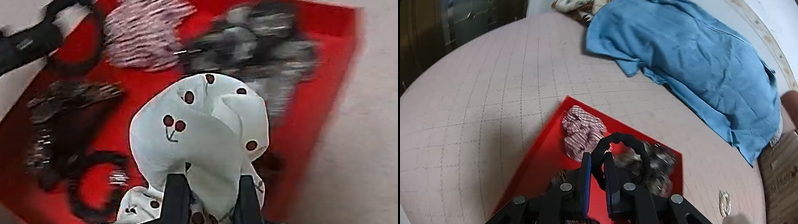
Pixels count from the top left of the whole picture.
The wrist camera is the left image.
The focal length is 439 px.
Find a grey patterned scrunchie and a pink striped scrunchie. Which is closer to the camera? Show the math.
Grey patterned scrunchie: pixel (261, 36), depth: about 29.1 cm
Pink striped scrunchie: pixel (143, 26), depth: about 35.7 cm
Depths: 29.1 < 35.7
Answer: grey patterned scrunchie
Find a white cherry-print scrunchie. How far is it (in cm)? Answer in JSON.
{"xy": [204, 130], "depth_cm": 12.2}
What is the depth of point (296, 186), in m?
0.260
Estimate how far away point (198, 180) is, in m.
0.118
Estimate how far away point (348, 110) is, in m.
0.286
